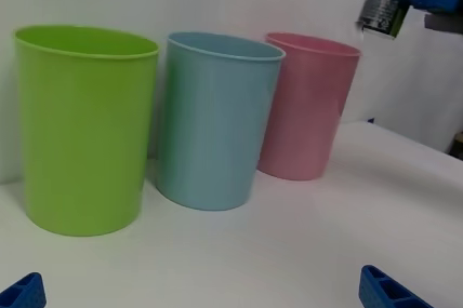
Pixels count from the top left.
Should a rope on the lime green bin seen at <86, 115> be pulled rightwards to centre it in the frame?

yes

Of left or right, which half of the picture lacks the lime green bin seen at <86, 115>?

right

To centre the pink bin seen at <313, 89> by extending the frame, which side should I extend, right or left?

right

